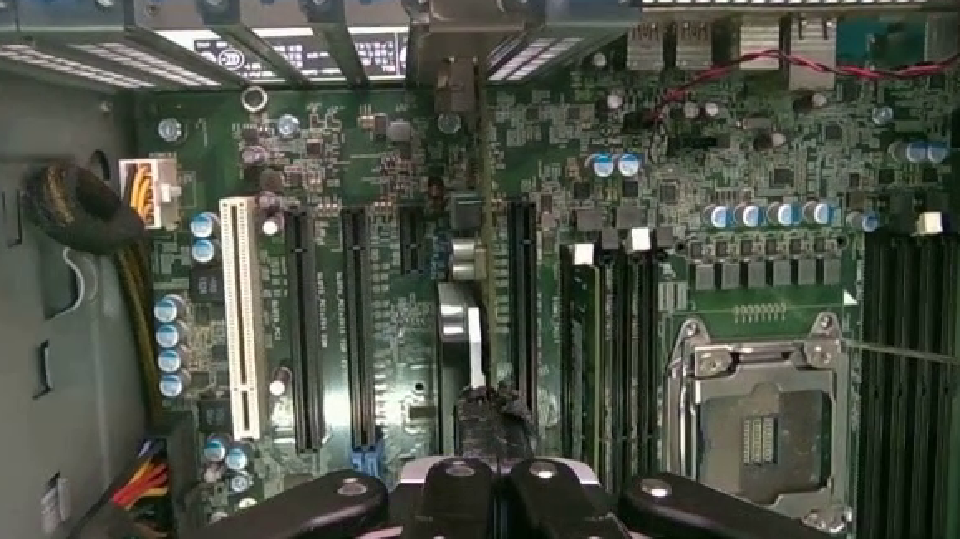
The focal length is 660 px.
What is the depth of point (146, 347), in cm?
23.7
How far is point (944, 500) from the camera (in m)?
0.268
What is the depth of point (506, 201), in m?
0.244
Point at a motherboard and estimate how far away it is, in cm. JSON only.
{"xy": [678, 272], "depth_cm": 25.2}
